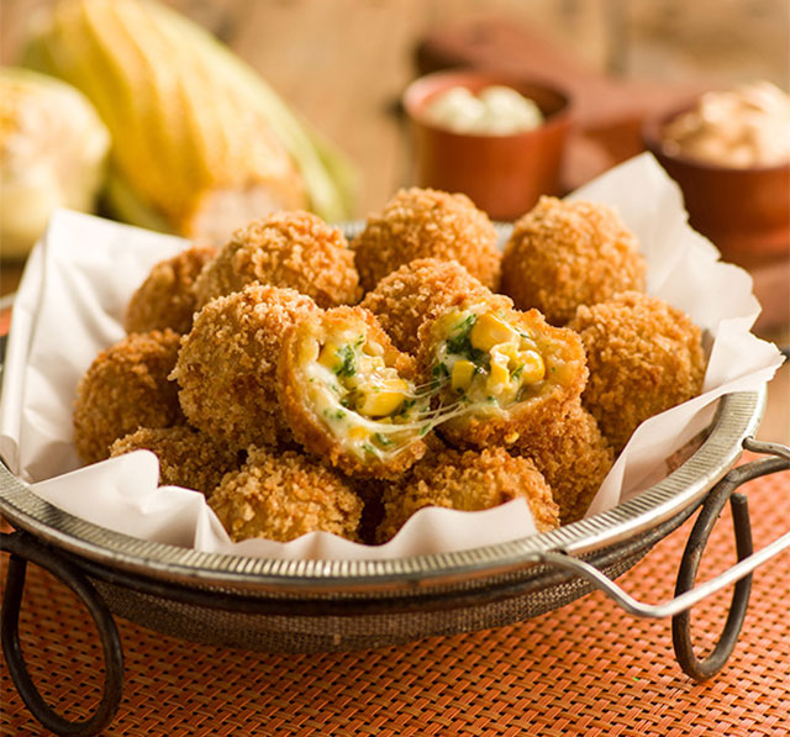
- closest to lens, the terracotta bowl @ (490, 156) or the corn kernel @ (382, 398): corn kernel
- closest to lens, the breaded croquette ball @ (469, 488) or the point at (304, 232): breaded croquette ball @ (469, 488)
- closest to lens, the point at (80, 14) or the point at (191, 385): point at (191, 385)
